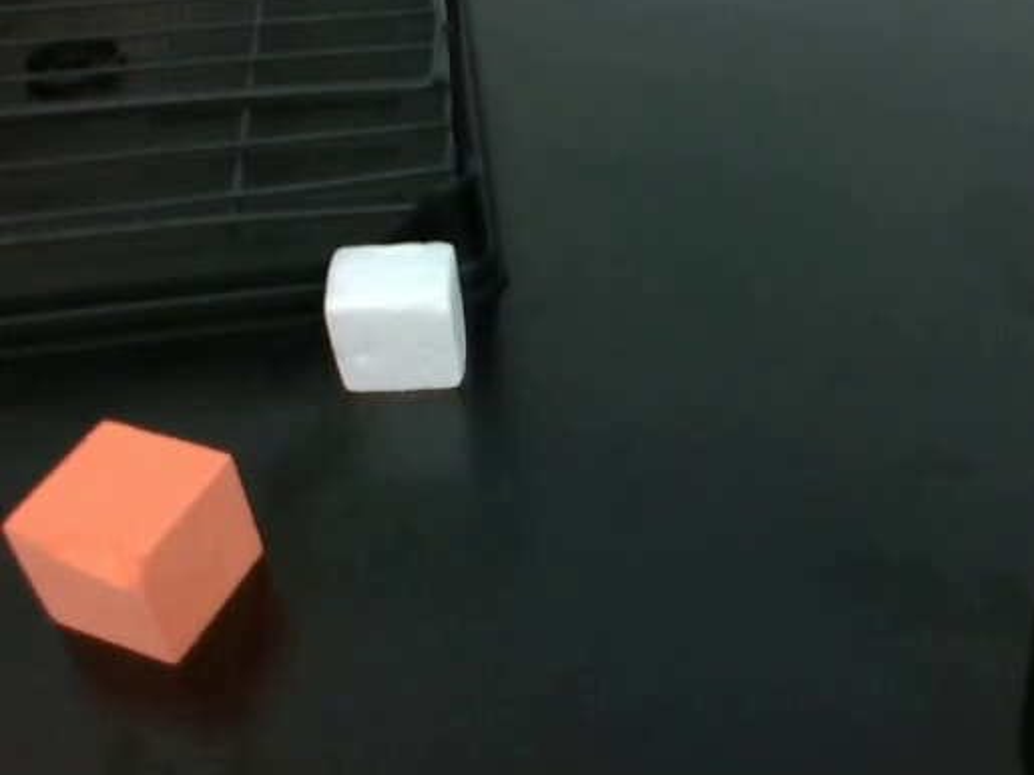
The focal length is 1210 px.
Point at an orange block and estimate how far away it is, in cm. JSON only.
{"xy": [135, 539], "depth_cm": 28.8}
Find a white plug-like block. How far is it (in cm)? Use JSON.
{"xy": [394, 308], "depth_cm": 36.5}
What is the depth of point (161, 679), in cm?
29.8
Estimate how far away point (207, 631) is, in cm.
31.0
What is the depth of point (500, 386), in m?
0.377
